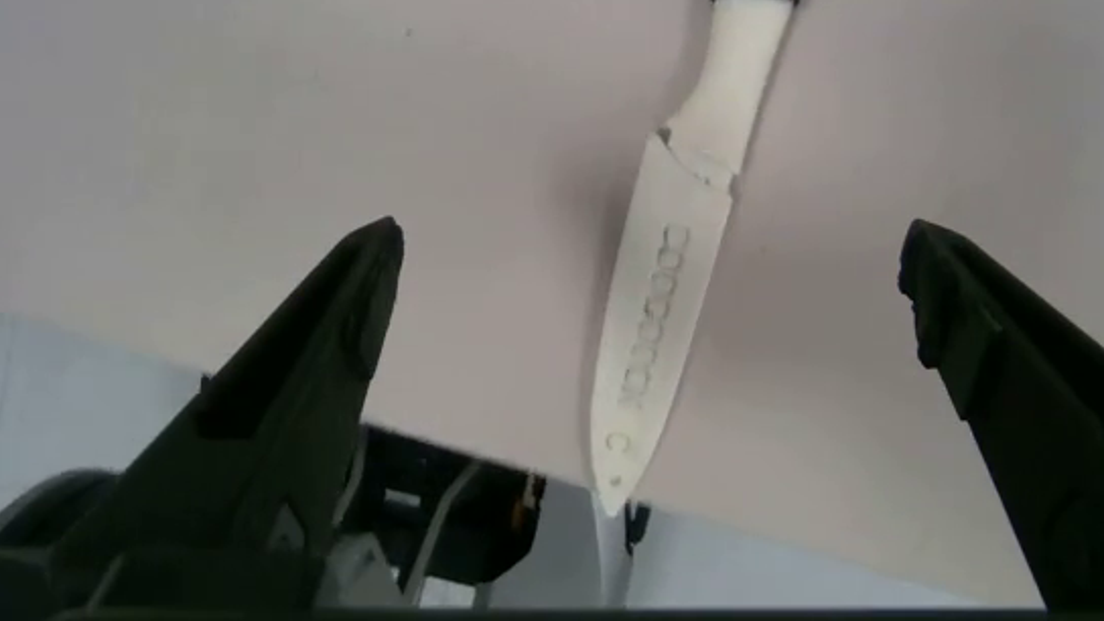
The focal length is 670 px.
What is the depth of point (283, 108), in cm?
17.2
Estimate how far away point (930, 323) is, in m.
0.11
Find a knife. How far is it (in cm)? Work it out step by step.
Position in the image: (691, 163)
Edge pixels: (637, 179), (728, 207)
Span in pixels = √((728 - 637)² + (207 - 179)²) = 95 px
Actual span ≈ 2.4 cm
Distance from the camera = focal length × actual span / span in pixels = 670 × 2.4 / 95 = 16.9 cm
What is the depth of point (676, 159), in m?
0.17
